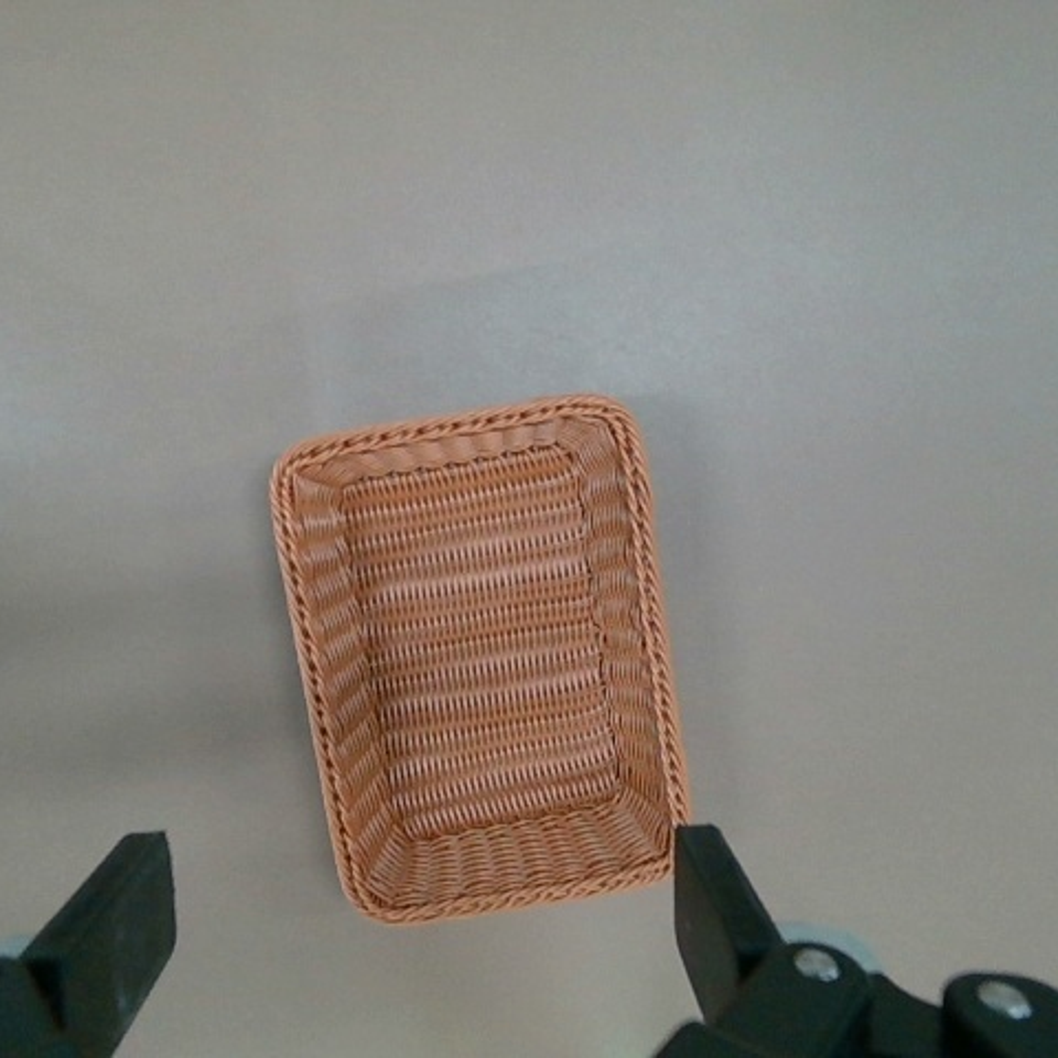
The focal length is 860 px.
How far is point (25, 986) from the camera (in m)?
0.102
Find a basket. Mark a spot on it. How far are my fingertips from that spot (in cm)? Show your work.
Where the fingertips would meet: at (425, 843), depth ≈ 16.4 cm
Basket: at (468, 556), depth ≈ 61.9 cm
Forward = object depth - fingertip depth = 61.9 - 16.4 = 45.5 cm
Right of the fingertips ≈ 0.1 cm
Down from the fingertips ≈ -4.2 cm
Total distance = √(forward² + right² + down²) = √(45.5² + 0.1² + (-4.2)²) = 45.7 cm
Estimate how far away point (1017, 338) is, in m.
0.604
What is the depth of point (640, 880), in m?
0.586
